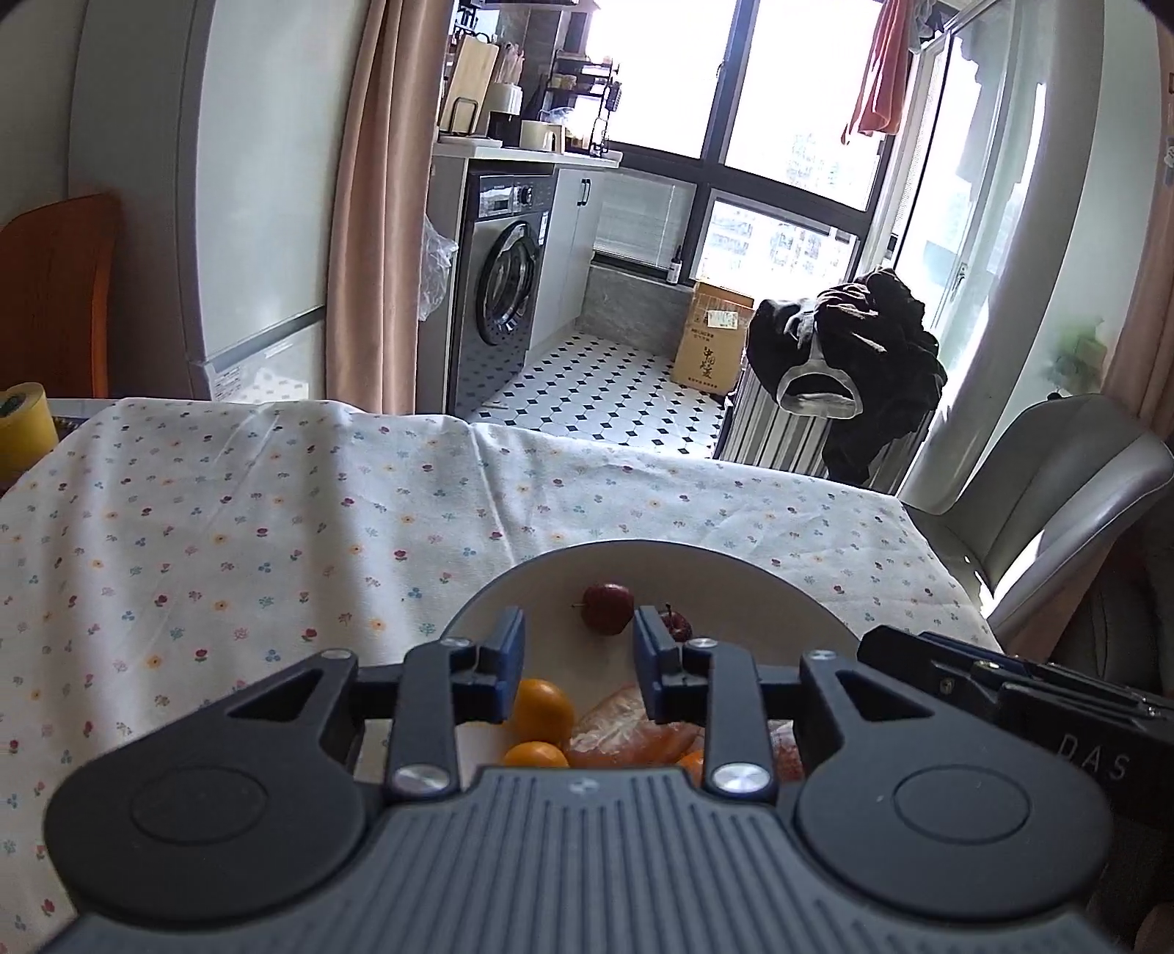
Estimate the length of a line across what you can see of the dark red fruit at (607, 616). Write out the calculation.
Actual size ~ 2.4 cm
Edges: (607, 583), (607, 635)
Apparent size = 635 - 583 = 52 px
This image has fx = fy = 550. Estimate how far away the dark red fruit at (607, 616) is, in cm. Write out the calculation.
Depth = focal length * actual size / apparent size = 550 * 2.4 / 52 = 25.4 cm
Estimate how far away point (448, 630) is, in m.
0.20
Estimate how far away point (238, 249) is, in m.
0.70
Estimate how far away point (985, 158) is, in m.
0.93
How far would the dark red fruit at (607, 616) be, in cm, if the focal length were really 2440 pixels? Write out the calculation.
Depth = focal length * actual size / apparent size = 2440 * 2.4 / 52 = 112.6 cm
